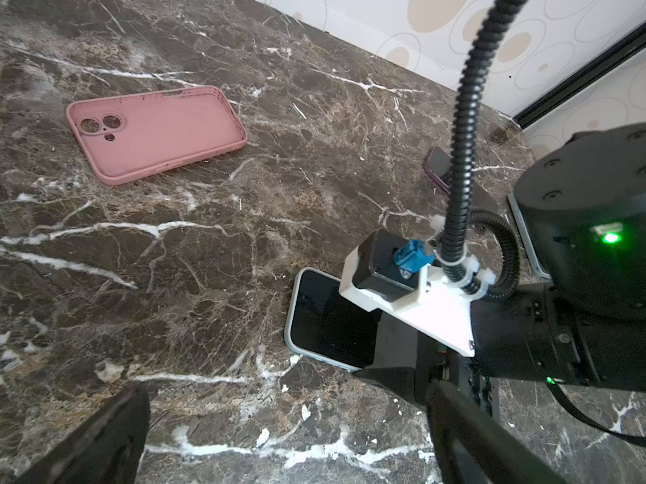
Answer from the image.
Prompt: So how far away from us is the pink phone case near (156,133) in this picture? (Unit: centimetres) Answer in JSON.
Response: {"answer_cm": 24.8}

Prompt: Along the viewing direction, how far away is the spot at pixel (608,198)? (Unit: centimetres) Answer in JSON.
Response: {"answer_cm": 12.3}

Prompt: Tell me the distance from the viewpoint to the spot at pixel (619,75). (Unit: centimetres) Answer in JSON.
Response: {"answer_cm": 67.1}

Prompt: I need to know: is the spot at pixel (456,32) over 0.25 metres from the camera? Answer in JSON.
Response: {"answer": true}

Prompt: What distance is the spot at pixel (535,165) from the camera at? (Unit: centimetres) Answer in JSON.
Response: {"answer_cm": 16.2}

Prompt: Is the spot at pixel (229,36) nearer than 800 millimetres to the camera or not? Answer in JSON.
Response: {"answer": true}

